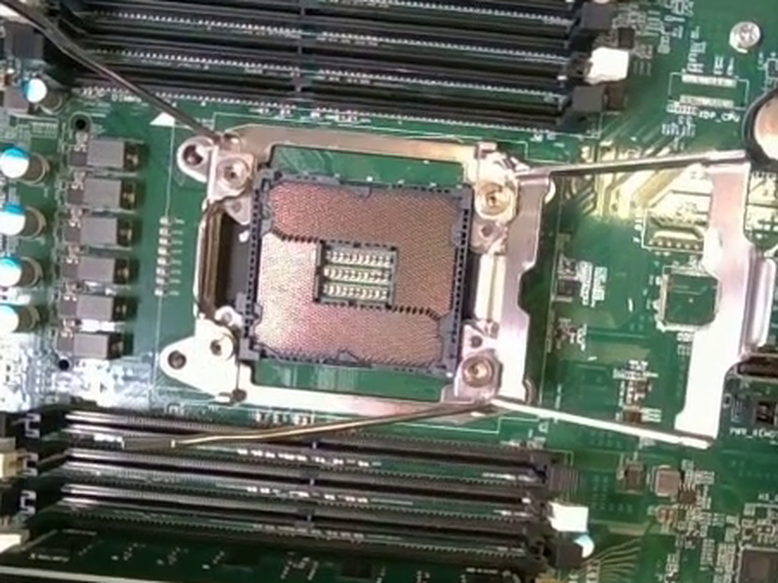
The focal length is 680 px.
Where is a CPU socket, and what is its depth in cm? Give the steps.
Pixel: (326, 269)
Endpoints: (198, 260), (519, 286)
Size in pixels = sqrt((519 - 198)**2 + (286 - 260)**2) = 322 px
Real size ~ 8.5 cm
Depth = focal length * real size / size in pixels = 680 * 8.5 / 322 = 18.0 cm
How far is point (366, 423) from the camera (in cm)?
17.0
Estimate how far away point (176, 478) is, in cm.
18.9
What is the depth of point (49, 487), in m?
0.183
